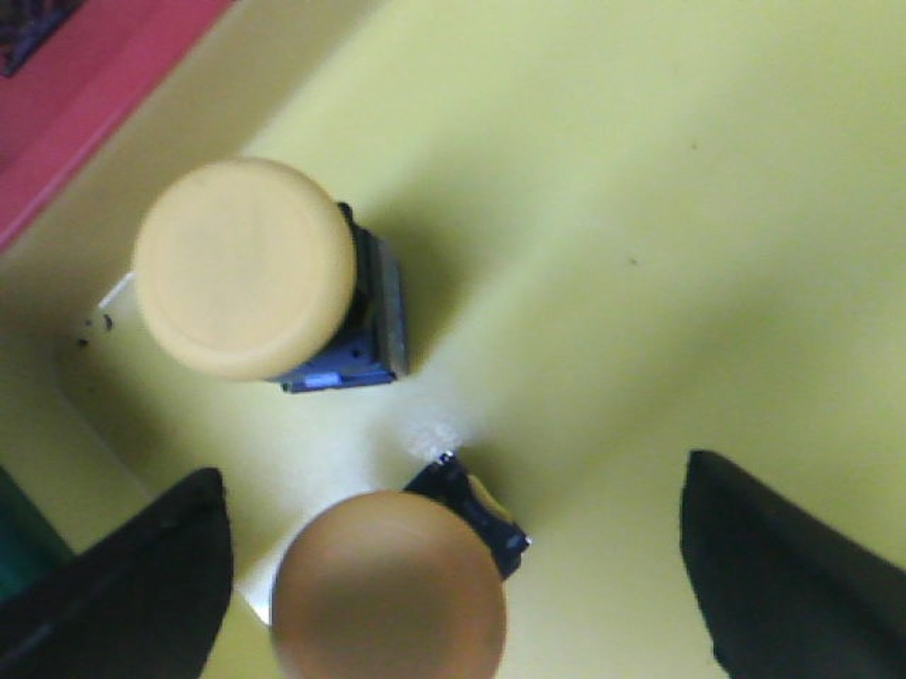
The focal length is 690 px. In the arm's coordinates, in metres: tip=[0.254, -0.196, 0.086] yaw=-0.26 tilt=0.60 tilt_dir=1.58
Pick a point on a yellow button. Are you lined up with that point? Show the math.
Yellow button: pixel (244, 265)
Spot straight below the gripper: (461, 512)
Gap right in the image ≈ -0.033 m
Gap up in the image ≈ 0.041 m
Image right, in the arm's axes = (cos(yaw), sin(yaw)) = (cos(-0.26), sin(-0.26)) = (0.966, -0.257)
Image up, in the arm's axes = (-sin(yaw), cos(yaw)) = (0.257, 0.966)
Move = gap right × image right + gap up × image up = -0.033 × (0.966, -0.257) + 0.041 × (0.257, 0.966) = (-0.021, 0.048) m
New position = tip + move = (0.254, -0.196) + (-0.021, 0.048) = (0.233, -0.148) m
Length of the move = √((-0.021)² + 0.048²) = 0.052 m
Lined up (within 0.02 m)? 0.052 ≥ 0.02, so no
